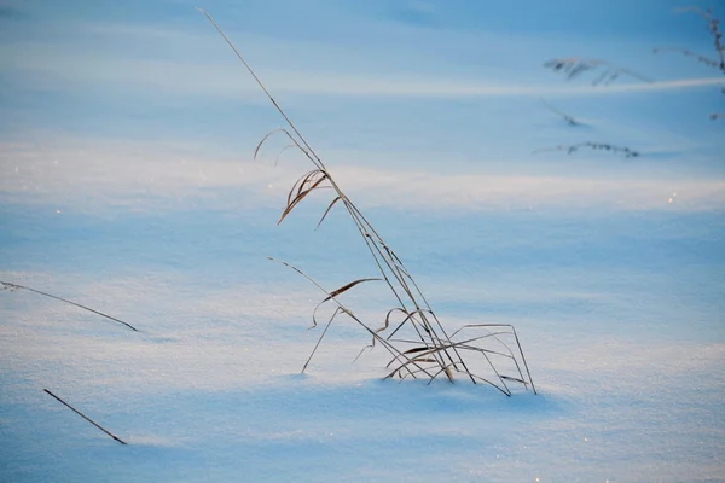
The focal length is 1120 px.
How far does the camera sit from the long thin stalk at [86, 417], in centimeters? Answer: Approximately 122.4 cm.
